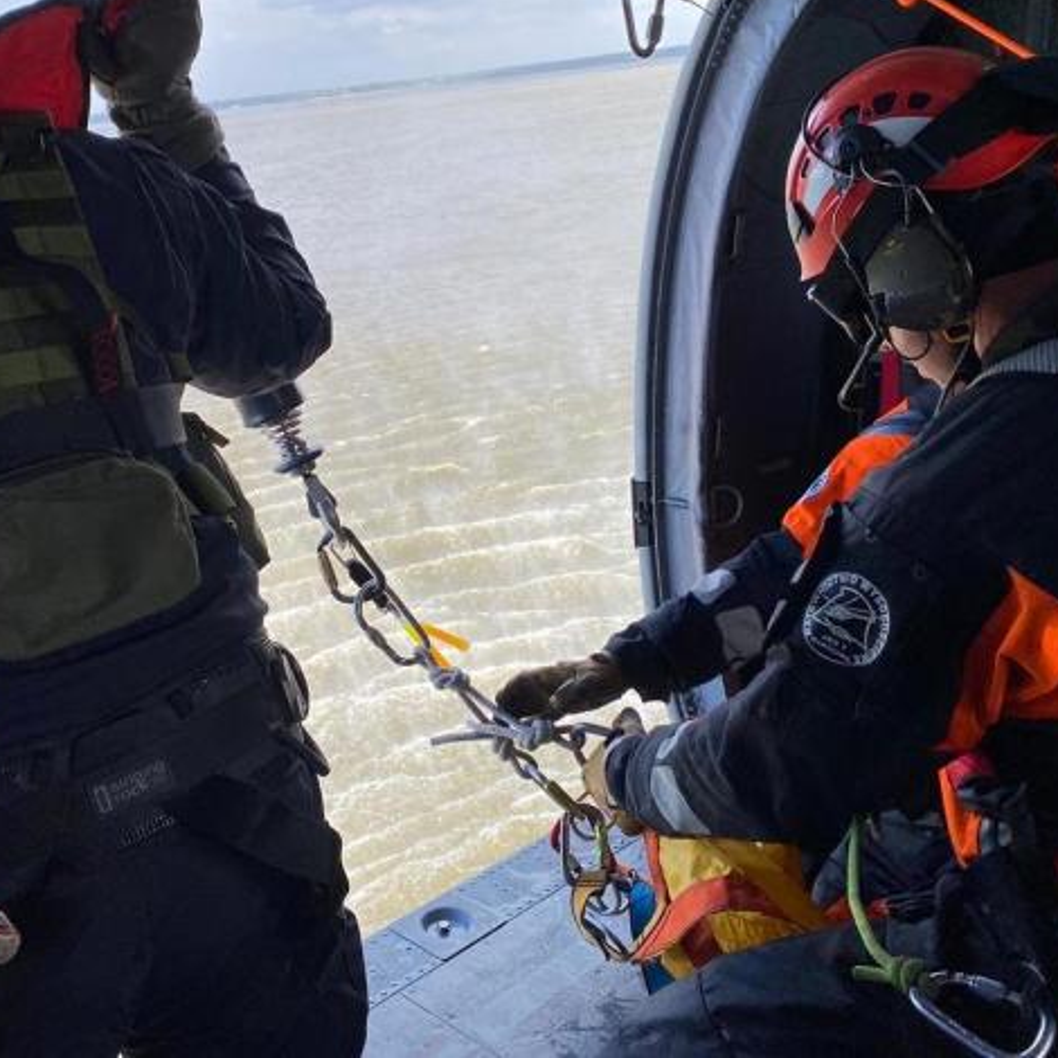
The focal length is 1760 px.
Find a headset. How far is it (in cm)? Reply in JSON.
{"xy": [890, 248], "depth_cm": 175.4}
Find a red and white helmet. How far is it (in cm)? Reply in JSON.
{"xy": [888, 124], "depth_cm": 181.6}
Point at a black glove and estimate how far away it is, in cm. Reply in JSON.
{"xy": [156, 68], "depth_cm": 182.8}
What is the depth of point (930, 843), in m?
1.939
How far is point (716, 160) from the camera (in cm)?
268.6
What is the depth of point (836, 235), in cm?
182.9
